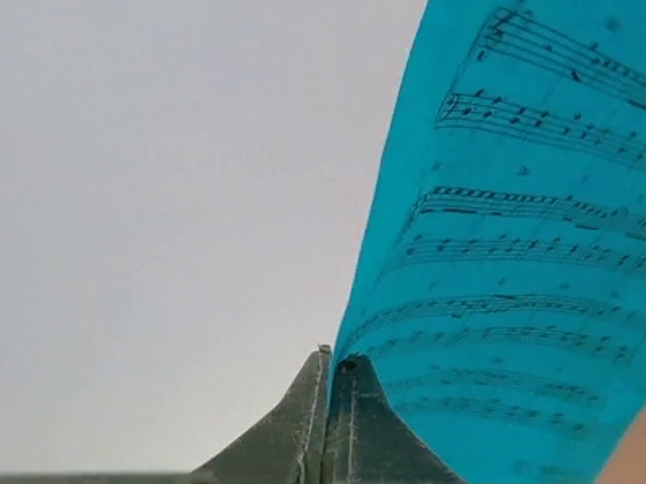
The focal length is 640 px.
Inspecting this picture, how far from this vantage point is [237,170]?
1.542 ft

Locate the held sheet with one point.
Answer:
(575, 250)

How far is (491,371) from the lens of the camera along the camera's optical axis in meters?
0.215

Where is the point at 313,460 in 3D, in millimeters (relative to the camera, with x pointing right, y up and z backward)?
(-1, -29, -83)

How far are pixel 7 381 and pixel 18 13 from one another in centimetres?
34.6

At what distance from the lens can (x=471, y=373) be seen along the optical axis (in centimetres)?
21.0

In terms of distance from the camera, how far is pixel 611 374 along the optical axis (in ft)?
0.787

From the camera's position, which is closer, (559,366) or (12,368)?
(559,366)

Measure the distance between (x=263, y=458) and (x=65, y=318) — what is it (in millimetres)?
542

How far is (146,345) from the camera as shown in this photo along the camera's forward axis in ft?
1.908

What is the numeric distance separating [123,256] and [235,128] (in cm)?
15.7

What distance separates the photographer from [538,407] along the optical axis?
0.757ft

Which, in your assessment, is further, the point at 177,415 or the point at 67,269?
the point at 177,415

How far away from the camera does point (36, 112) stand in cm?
46.0

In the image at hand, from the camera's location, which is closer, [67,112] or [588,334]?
[588,334]

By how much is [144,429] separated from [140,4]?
417 mm

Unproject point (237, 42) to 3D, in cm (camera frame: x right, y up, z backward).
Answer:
(-5.4, 12.7, -42.0)

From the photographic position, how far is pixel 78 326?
0.579 meters
